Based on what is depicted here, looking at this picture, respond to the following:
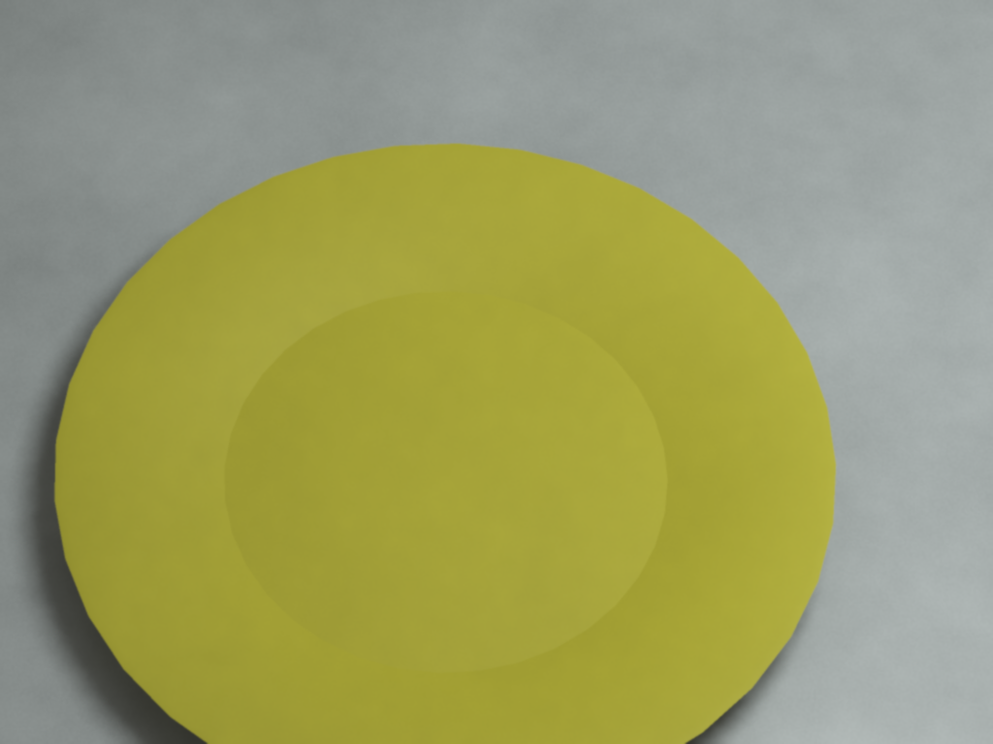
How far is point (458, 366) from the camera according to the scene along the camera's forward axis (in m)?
0.885

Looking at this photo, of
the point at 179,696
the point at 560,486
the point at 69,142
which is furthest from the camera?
the point at 69,142

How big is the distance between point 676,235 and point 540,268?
0.046m

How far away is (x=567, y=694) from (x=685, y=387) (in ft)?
0.382

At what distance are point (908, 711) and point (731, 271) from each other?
0.517 ft

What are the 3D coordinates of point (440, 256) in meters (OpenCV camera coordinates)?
(-0.018, -0.038, 0.903)

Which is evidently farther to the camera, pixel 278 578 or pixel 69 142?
pixel 69 142

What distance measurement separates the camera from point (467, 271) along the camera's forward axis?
902 mm

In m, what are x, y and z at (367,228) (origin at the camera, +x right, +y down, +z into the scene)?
(-0.043, -0.047, 0.905)

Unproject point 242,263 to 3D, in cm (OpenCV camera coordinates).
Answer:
(-8.2, -3.5, 89.4)

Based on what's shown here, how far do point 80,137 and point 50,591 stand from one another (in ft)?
0.576

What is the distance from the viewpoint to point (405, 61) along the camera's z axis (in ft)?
3.142

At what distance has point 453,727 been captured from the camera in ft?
2.651

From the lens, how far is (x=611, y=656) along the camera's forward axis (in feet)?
2.705

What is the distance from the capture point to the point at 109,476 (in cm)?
84.8

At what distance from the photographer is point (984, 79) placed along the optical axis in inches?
37.77

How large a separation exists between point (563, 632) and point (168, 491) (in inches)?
5.12

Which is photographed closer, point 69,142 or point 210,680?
point 210,680

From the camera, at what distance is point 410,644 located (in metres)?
0.830

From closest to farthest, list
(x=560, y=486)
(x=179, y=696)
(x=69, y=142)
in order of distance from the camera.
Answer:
(x=179, y=696) < (x=560, y=486) < (x=69, y=142)

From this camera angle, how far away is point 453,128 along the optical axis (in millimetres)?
942

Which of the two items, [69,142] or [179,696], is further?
[69,142]

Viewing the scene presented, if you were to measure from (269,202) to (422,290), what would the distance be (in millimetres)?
58
